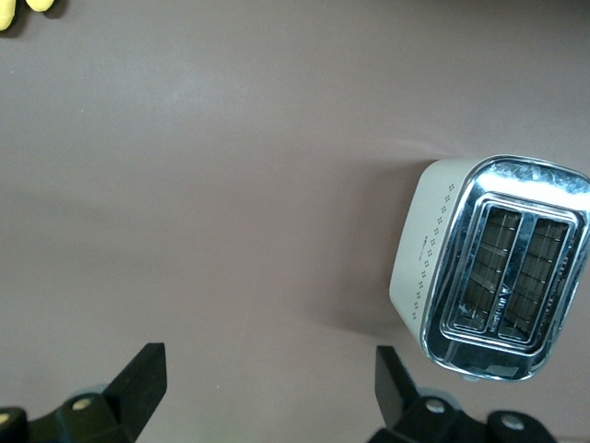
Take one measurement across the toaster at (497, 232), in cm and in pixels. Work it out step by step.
Physical size ≈ 24.3 cm
Edges: (454, 369), (522, 157)
Size in pixels = sqrt((522 - 454)^2 + (369 - 157)^2) = 223 px
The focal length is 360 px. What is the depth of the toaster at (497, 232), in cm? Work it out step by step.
Depth = focal length * physical size / size in pixels = 360 * 24.3 / 223 = 39.2 cm
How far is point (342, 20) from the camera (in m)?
0.517
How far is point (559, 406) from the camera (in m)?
0.597
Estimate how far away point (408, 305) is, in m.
0.456
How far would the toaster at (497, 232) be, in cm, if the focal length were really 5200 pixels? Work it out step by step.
Depth = focal length * physical size / size in pixels = 5200 * 24.3 / 223 = 566.6 cm
